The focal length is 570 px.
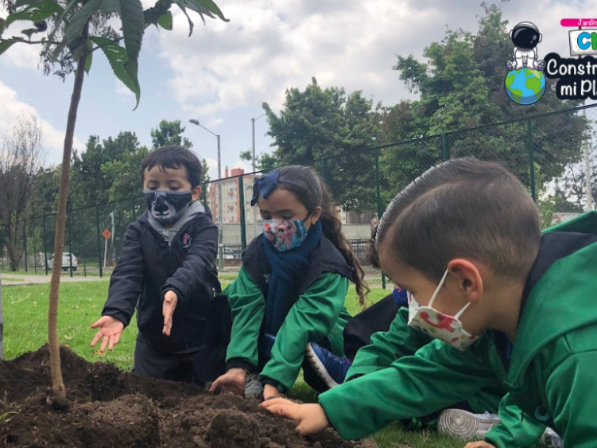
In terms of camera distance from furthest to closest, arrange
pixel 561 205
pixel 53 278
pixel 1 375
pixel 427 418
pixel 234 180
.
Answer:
pixel 234 180, pixel 561 205, pixel 427 418, pixel 1 375, pixel 53 278

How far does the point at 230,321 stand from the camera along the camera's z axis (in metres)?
3.11

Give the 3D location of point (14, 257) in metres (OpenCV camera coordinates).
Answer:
(-14.73, 1.73, 29.18)

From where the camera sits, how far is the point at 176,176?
3119mm

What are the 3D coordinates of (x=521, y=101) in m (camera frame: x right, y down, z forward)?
(7.82, -4.30, 20.36)

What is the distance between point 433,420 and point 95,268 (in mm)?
22041

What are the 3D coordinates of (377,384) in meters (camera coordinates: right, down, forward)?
(0.22, 0.45, 1.61)

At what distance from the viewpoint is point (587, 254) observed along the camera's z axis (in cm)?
124

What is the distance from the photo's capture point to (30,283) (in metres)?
15.1

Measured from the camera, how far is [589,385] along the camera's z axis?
3.60 feet

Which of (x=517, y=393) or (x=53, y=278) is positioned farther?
(x=53, y=278)

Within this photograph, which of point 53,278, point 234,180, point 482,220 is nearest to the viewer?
point 482,220

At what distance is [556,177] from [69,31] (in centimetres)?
1058

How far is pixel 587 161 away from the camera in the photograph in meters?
10.2

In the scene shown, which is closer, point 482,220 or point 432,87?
point 482,220

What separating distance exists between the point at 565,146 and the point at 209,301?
870 centimetres

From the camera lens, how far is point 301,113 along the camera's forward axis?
2824 cm

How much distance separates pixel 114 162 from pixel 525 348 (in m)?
37.0

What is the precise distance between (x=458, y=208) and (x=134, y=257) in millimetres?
2198

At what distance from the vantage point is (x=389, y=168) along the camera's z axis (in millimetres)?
11305

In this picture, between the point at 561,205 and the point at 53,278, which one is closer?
the point at 53,278

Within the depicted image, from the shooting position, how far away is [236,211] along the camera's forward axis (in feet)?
53.9

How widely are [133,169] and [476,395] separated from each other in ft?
115
